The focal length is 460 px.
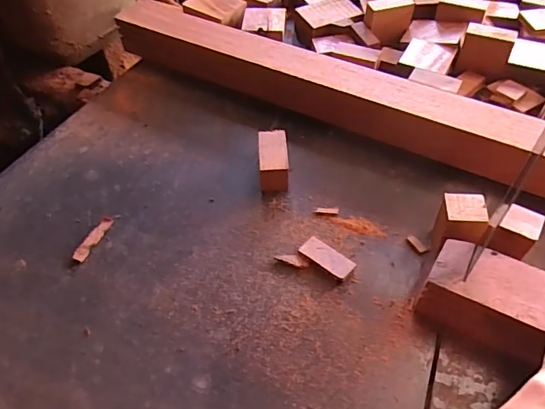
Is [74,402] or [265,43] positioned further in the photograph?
[265,43]

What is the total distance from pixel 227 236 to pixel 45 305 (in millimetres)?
164

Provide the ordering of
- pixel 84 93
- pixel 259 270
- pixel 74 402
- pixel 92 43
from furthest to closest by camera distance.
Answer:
pixel 92 43 > pixel 84 93 > pixel 259 270 > pixel 74 402

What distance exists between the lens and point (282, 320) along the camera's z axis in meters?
0.38

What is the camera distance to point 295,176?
469 millimetres

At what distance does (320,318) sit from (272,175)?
14.5 cm

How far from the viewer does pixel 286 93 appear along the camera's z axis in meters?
0.50

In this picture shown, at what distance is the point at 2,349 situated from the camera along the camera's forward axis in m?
0.36

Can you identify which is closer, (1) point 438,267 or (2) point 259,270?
(1) point 438,267

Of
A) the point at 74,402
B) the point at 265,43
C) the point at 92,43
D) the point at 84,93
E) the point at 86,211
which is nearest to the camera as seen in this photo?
the point at 74,402

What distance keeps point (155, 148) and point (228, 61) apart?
0.428 ft

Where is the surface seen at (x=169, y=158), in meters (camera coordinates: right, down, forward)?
(-0.111, -0.049, 0.490)

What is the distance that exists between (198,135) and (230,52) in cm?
10.3

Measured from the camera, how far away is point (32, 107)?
0.63m

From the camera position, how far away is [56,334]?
0.37 m

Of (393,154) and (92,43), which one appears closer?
(393,154)

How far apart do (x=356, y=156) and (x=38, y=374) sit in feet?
1.14

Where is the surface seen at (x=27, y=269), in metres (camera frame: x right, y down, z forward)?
(-0.219, 0.058, 0.410)

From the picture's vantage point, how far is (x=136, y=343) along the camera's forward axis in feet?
1.19

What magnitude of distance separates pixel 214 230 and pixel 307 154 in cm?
13.4

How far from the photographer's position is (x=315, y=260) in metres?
0.40

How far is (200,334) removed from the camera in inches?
14.58

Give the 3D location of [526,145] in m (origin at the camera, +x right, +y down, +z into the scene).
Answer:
(0.231, -0.054, 0.417)
